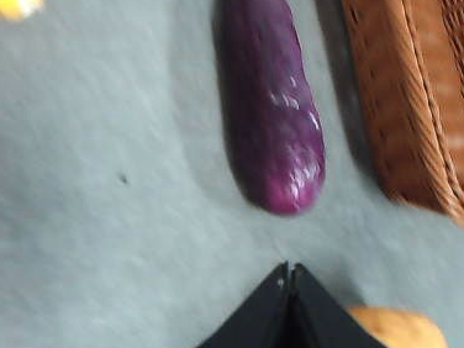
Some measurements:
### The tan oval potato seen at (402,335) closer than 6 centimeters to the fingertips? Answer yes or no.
no

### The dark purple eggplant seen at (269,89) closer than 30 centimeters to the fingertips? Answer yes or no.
yes

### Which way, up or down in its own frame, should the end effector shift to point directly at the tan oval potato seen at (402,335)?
down

